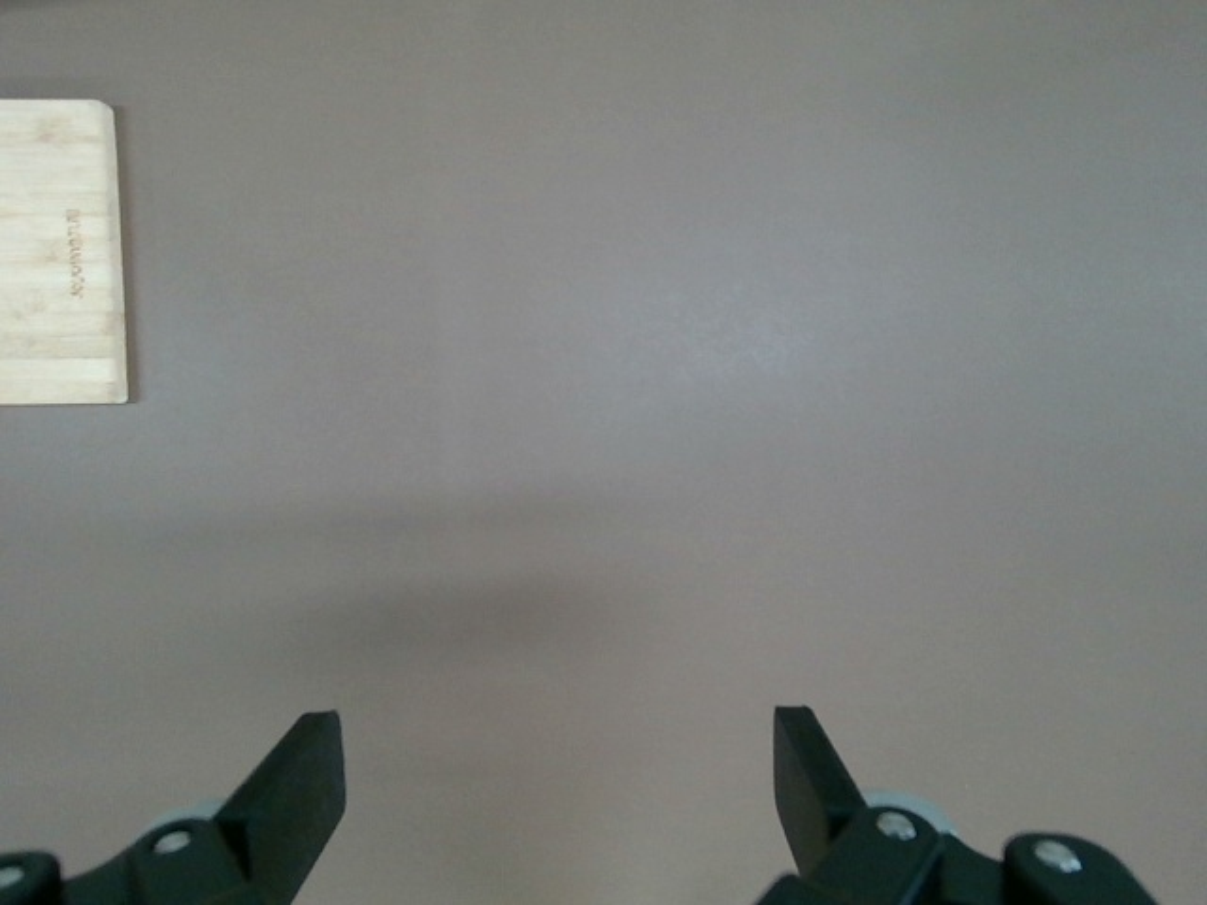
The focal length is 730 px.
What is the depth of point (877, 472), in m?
0.606
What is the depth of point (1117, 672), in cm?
61.6
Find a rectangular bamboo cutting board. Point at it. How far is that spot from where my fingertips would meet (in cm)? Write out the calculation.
Where the fingertips would meet: pixel (560, 721), depth ≈ 16.4 cm
Rectangular bamboo cutting board: pixel (61, 221), depth ≈ 58.2 cm
Ahead = object depth - fingertip depth = 58.2 - 16.4 = 41.8 cm
Right of the fingertips ≈ -43.0 cm
Down from the fingertips ≈ -24.8 cm
Distance = √(ahead² + right² + down²) = √(41.8² + (-43.0)² + (-24.8)²) = 64.9 cm
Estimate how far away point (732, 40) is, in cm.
58.3
